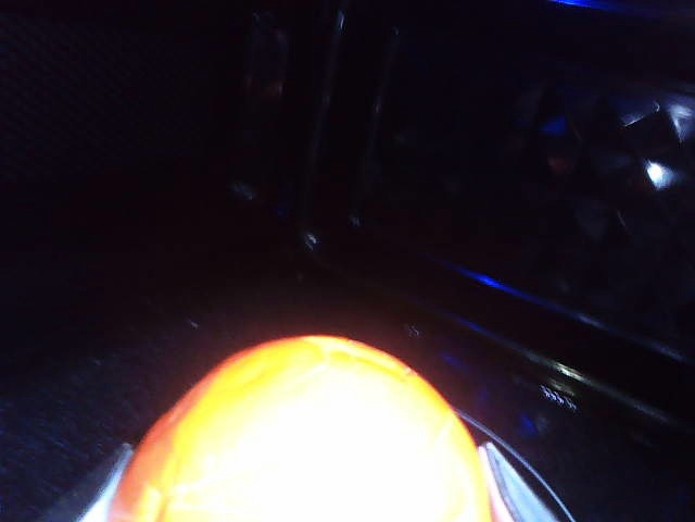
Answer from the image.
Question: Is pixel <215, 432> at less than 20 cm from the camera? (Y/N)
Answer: Y

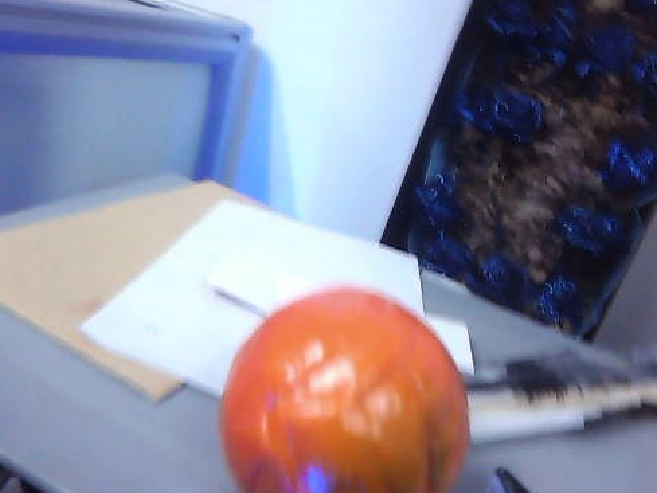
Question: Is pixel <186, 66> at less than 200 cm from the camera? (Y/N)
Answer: Y

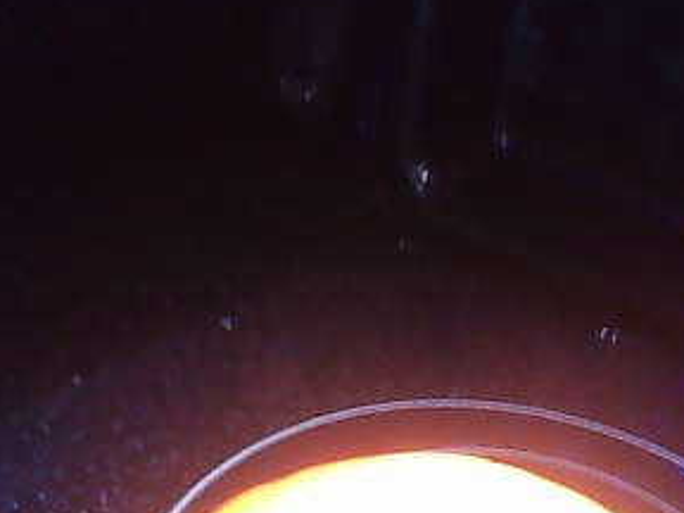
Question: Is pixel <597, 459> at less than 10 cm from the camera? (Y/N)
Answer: N

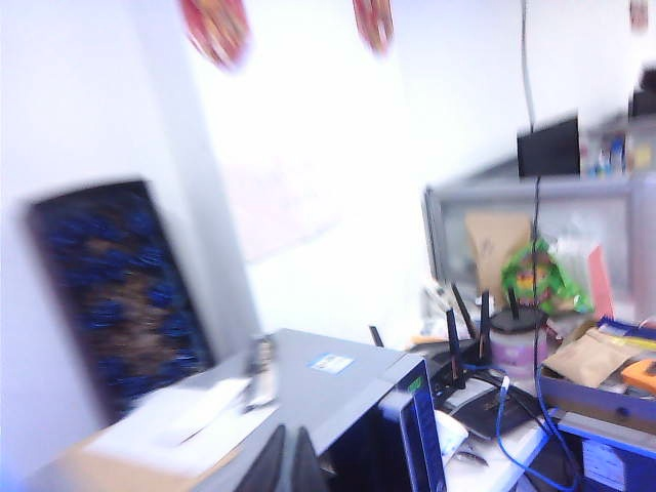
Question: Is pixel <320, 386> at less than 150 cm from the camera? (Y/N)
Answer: Y

